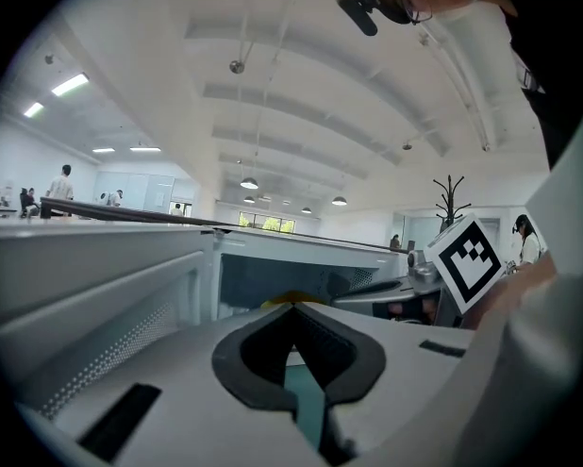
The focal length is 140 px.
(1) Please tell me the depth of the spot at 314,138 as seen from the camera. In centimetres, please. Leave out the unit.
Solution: 346.2
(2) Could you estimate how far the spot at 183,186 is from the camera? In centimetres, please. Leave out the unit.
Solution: 398.2
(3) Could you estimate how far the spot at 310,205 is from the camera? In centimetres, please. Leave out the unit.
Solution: 626.2
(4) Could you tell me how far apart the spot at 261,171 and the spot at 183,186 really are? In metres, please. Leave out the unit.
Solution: 2.849
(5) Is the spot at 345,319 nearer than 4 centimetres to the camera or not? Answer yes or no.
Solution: No
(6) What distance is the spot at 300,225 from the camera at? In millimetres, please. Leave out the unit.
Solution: 6360
